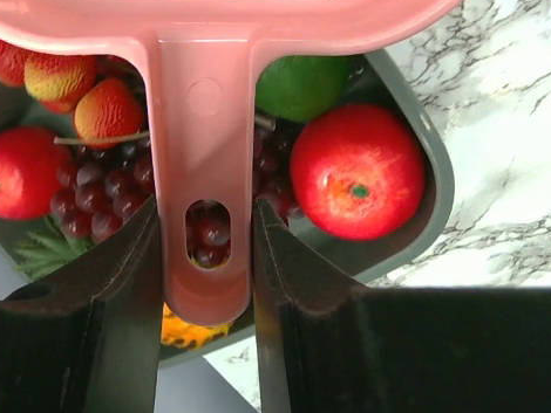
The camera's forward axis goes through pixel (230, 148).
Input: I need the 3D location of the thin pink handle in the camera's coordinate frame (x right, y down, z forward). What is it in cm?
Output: (-0.7, -1.6, 11.2)
